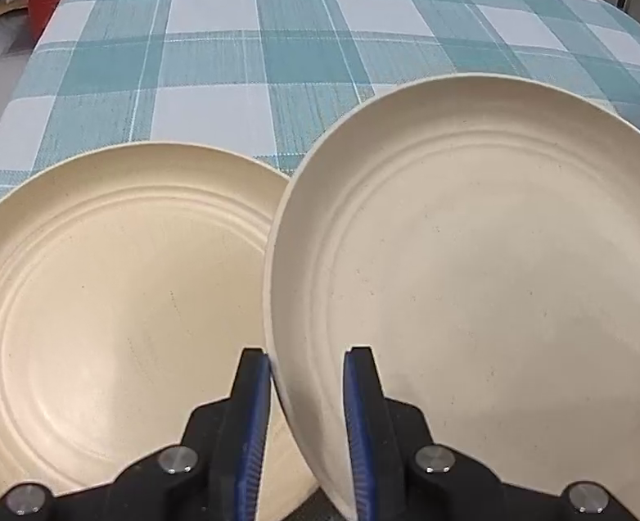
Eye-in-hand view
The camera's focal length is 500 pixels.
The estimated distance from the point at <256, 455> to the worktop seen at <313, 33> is thirty-six centimetres.
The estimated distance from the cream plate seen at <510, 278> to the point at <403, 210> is five centimetres.
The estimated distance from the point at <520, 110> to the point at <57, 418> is twenty-four centimetres.
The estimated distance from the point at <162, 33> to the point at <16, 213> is twenty-one centimetres.
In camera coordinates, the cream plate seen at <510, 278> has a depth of eighteen centimetres.
